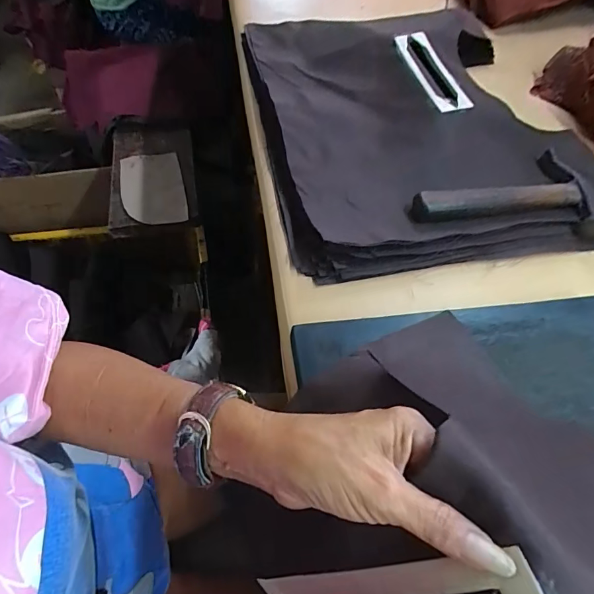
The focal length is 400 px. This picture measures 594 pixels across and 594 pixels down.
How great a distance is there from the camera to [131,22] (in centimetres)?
113.6

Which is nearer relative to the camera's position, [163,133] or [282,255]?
[282,255]

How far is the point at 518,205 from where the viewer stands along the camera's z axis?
0.465 meters

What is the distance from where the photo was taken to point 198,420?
0.216 m

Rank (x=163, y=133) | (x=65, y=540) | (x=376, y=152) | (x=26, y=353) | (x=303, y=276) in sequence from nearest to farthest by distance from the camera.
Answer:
(x=65, y=540), (x=26, y=353), (x=303, y=276), (x=376, y=152), (x=163, y=133)

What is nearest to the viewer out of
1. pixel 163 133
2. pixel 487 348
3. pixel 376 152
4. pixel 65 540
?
pixel 65 540

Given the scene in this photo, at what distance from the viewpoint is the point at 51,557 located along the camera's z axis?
0.178 metres

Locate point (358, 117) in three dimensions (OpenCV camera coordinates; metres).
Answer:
(0.076, -0.232, 0.525)

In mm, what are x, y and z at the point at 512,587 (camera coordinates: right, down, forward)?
(88, 120, 183)

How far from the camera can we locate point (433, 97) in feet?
1.723

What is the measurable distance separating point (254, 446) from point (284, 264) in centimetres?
24.8

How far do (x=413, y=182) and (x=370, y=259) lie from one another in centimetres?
13.4

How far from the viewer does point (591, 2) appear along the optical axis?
2.465 ft

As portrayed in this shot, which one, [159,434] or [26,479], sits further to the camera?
[159,434]

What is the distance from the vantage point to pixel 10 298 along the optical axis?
0.216m

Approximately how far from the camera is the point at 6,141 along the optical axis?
1.167 meters

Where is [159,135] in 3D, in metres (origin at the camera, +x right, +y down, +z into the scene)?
(-0.349, -0.406, 0.963)

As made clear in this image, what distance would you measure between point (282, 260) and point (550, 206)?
297mm

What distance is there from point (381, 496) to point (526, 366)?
0.239 metres

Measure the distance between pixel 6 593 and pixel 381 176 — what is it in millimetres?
475

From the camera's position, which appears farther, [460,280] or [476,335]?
[460,280]

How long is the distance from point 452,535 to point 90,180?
1073 millimetres

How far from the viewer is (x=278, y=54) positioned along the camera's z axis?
59.9 centimetres
